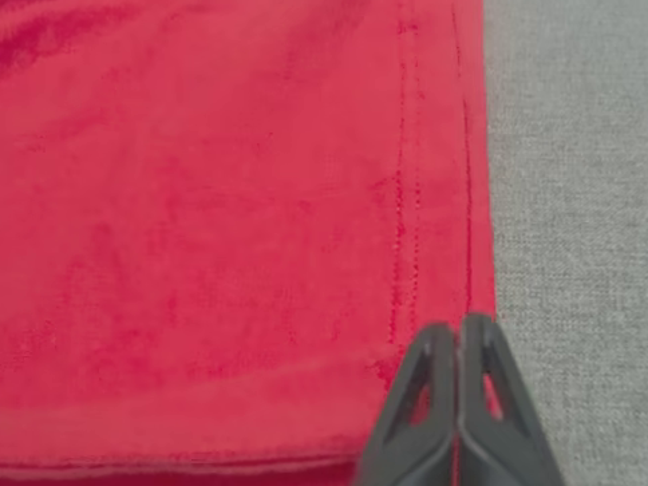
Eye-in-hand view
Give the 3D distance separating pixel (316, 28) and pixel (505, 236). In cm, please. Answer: ~9.3 centimeters
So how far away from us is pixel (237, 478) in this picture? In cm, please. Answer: ~12.0 centimeters
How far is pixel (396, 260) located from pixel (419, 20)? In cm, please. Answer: ~8.8 centimeters
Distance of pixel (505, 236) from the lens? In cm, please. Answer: ~15.1 centimeters
